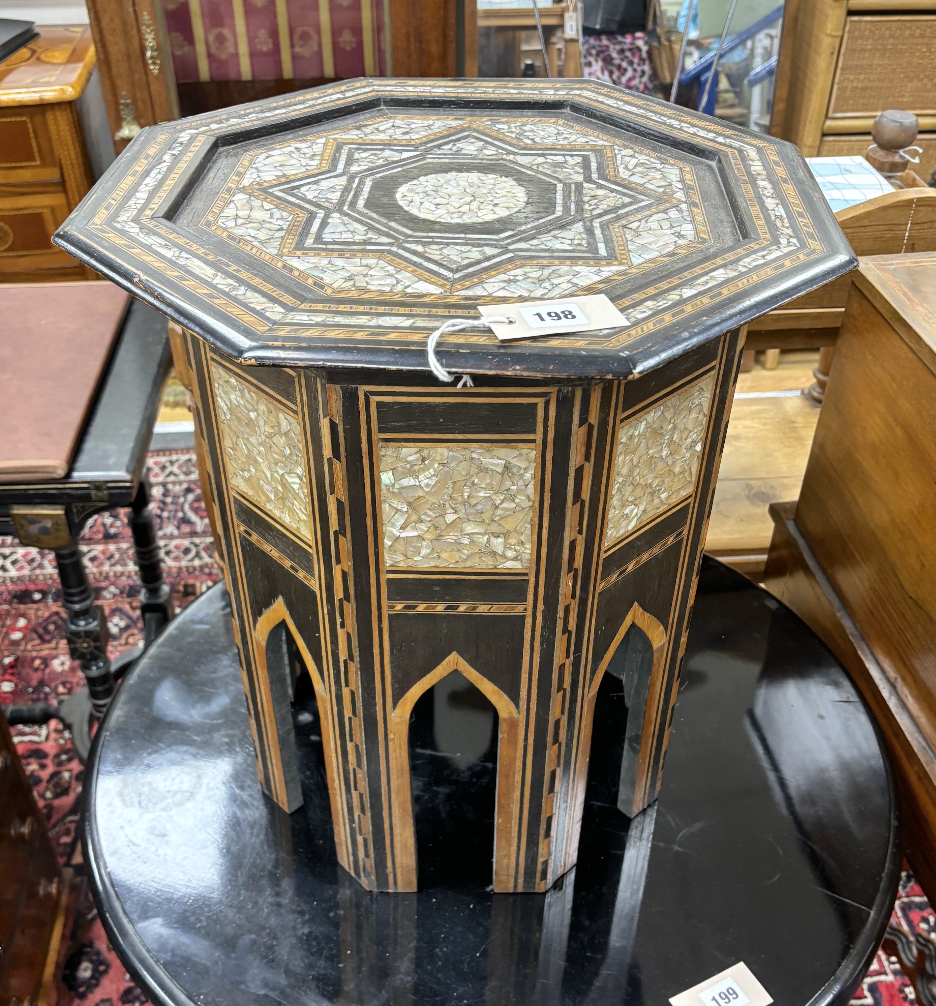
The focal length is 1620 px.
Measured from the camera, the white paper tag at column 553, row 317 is 34.3 inches away.
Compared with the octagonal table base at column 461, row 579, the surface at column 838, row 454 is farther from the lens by 14.8 inches.
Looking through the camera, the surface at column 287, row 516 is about 39.2 inches away.
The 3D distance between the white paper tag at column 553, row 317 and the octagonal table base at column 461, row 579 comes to 7.3 inches.
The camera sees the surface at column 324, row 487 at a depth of 37.2 inches.
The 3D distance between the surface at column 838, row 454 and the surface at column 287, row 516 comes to 21.7 inches.
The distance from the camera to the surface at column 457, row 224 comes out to 39.3 inches.
